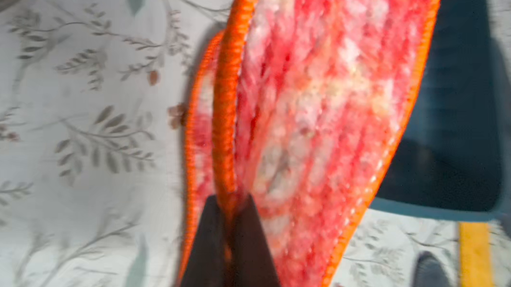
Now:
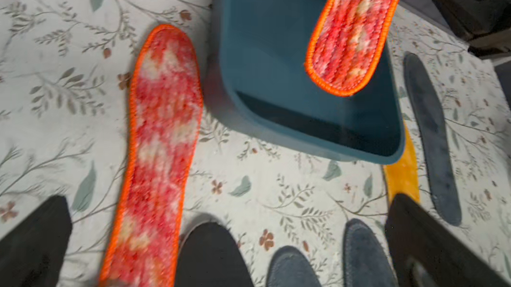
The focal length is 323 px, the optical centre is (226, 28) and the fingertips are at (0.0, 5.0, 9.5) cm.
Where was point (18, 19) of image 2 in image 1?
[31, 39]
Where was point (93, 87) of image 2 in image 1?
[138, 130]
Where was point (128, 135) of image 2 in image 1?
[185, 192]
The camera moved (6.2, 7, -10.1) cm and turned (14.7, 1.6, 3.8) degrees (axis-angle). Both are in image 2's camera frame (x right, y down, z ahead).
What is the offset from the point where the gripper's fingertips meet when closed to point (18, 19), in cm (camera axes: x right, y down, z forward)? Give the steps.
Match in image 1: (31, 39)
Lens distortion: small
Corrected for the turn = (31, 39) rotated by (-14.7, -1.6, -3.8) degrees = (13, 140)
Disparity in y = 140 - 19 = 121 px
Pixels from centre = 140 - 28 = 112 px
Depth = (focal length * move down - pixels from centre * move ahead) / disparity = (323 * 7 - 112 * (-10.1)) / 121 = (2261 - (-1131.2)) / 121 = 3392.2 / 121 = 28.0 cm
Right of the camera = (x - centre x) * depth / focal length = (18 - 226) * 28.0 / 323 = -18.0 cm
Down from the camera = (y - centre y) * depth / focal length = (19 - 28) * 28.0 / 323 = -0.8 cm
Offset = (right, down, depth) - fingertips = (-18.0, -0.8, 28.0) - (0.0, 5.0, 9.5) = (-18.0, -5.8, 18.5) cm
Would the fingertips close on that exact spot? no
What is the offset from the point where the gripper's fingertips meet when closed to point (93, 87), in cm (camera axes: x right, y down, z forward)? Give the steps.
Match in image 1: (138, 130)
Lens distortion: small
Corrected for the turn = (138, 130) rotated by (-14.7, -1.6, -3.8) degrees = (127, 240)
Disparity in y = 240 - 87 = 153 px
Pixels from centre = 240 - 28 = 212 px
Depth = (focal length * move down - pixels from centre * move ahead) / disparity = (323 * 7 - 212 * (-10.1)) / 153 = (2261 - (-2141.2)) / 153 = 4402.2 / 153 = 28.8 cm
Right of the camera ~ -11.9 cm
Down from the camera ~ 4.9 cm
Offset = (right, down, depth) - fingertips = (-11.9, 4.9, 28.8) - (0.0, 5.0, 9.5) = (-11.9, -0.1, 19.3) cm
Would the fingertips close on that exact spot? no
